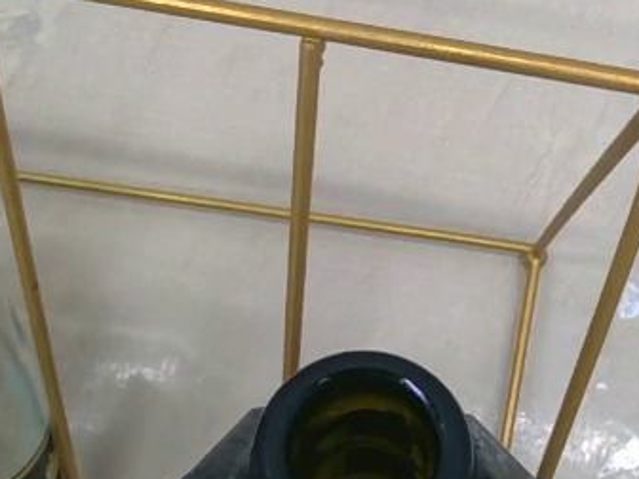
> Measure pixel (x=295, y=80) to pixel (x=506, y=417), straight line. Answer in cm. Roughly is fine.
Estimated: 19 centimetres.
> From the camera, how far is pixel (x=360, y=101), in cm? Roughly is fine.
About 41 centimetres.
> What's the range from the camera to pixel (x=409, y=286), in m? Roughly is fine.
About 0.39 metres from the camera.
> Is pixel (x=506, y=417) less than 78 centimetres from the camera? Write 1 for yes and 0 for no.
1
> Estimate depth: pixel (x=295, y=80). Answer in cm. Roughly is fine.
I'd estimate 42 centimetres.
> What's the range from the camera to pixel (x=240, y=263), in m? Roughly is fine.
I'd estimate 0.40 metres.
